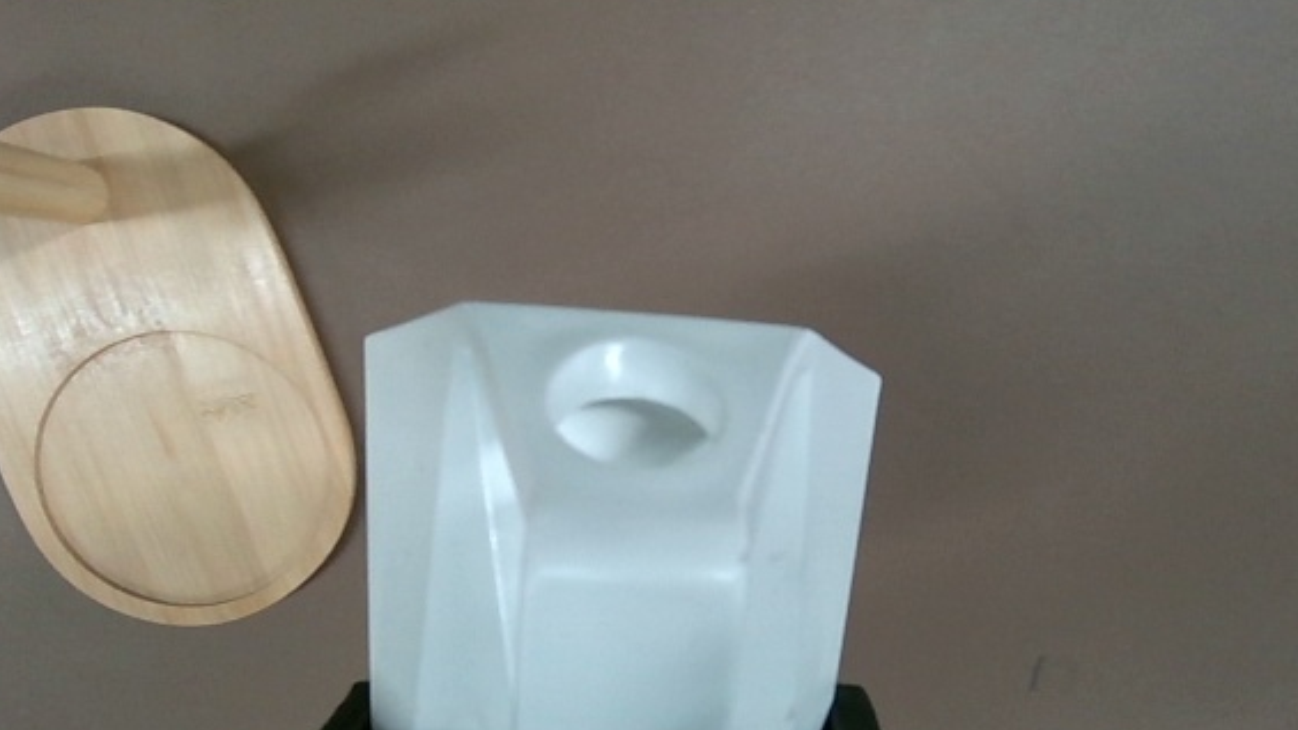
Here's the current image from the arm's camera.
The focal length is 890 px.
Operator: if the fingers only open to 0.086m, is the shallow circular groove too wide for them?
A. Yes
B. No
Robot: A
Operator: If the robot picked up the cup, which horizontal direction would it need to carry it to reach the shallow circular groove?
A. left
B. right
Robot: A
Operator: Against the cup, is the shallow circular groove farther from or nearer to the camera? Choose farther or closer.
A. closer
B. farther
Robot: B
